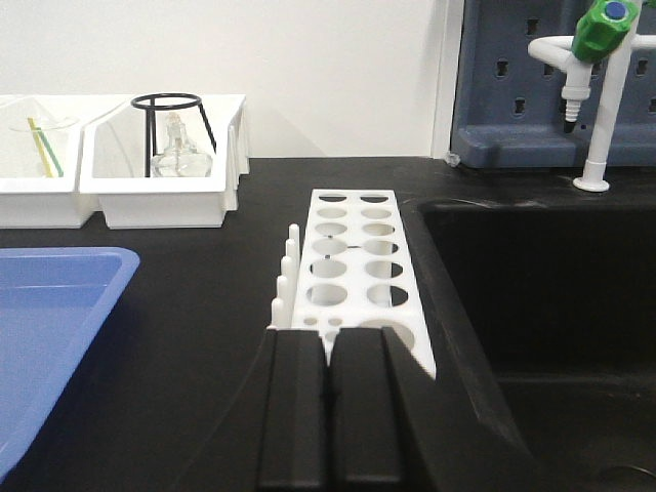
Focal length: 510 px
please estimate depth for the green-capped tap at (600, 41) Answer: 17.1 in.
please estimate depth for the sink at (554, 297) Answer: 27.1 in.
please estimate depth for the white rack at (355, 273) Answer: 11.9 in.
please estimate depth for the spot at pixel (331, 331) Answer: 9.4 in.
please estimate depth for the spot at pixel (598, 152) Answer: 26.1 in.
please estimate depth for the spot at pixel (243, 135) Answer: 28.2 in.
